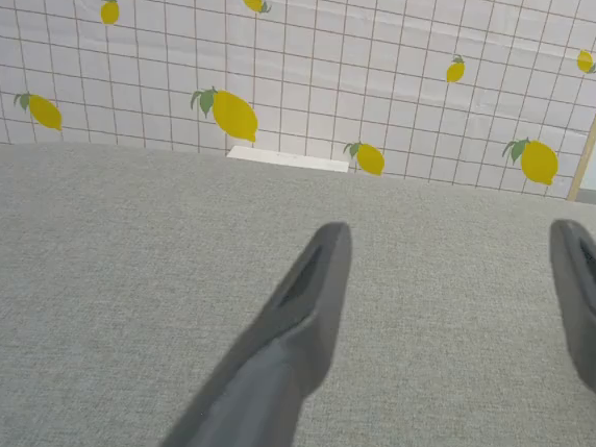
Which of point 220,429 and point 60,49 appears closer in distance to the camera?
point 220,429

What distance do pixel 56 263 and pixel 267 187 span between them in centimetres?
15.8

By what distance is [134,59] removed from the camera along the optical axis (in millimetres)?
964

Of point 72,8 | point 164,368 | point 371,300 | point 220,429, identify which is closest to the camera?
point 220,429

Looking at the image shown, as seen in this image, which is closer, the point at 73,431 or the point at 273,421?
the point at 273,421

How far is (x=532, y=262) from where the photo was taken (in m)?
0.349

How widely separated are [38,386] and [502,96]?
83.4 centimetres

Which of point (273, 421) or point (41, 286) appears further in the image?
point (41, 286)

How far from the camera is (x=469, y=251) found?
0.359m

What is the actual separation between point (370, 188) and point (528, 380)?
233 millimetres

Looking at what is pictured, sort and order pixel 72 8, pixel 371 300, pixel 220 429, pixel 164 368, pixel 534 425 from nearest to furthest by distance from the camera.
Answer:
pixel 220 429 < pixel 534 425 < pixel 164 368 < pixel 371 300 < pixel 72 8

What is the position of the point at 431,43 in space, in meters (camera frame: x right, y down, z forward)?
(0.228, -0.317, 0.849)

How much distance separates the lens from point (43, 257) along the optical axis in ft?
1.143

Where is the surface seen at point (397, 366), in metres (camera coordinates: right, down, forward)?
(0.052, 0.075, 0.266)

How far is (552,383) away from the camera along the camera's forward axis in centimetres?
25.3

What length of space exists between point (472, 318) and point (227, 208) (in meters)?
0.197

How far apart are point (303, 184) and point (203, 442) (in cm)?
38.2

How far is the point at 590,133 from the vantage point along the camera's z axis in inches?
34.31

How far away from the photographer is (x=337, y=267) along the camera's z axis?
3.86 inches

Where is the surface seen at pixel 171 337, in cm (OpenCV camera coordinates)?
(-6.3, 5.8, 28.7)

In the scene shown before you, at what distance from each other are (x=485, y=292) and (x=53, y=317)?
245mm

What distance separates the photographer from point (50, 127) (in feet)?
3.496

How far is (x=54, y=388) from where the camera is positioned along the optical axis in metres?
0.264
